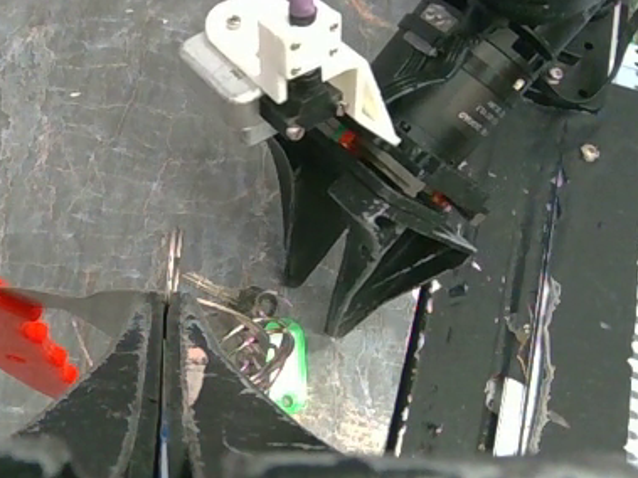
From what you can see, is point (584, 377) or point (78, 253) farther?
point (584, 377)

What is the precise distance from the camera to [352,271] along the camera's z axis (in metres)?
0.330

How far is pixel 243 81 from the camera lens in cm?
23.9

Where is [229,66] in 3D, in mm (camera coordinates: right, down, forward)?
(-30, -58, 240)

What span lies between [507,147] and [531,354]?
129 mm

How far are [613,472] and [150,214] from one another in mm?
377

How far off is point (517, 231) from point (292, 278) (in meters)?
0.144

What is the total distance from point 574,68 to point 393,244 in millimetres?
233

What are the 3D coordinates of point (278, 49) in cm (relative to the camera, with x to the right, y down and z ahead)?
(-1.3, -6.1, 23.3)

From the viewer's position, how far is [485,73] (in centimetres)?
29.7

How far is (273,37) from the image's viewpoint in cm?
23.4

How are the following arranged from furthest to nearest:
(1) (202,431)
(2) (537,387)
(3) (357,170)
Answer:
(2) (537,387), (3) (357,170), (1) (202,431)

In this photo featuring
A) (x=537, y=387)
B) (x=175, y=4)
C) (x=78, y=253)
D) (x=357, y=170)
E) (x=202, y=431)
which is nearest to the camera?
(x=202, y=431)

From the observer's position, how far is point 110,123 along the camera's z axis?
0.413m

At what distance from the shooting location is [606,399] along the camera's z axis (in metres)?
0.417

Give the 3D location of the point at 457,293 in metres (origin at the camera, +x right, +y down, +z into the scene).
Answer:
(0.073, 0.030, 0.423)

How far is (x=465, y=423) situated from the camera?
395 mm

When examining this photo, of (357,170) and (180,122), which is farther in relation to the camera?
(180,122)

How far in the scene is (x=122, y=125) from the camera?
41.5 cm

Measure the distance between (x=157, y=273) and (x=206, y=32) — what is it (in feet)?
0.567

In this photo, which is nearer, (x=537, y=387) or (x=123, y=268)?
(x=123, y=268)

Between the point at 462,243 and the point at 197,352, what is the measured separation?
9.59 inches

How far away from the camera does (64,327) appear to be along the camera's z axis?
1.181 ft
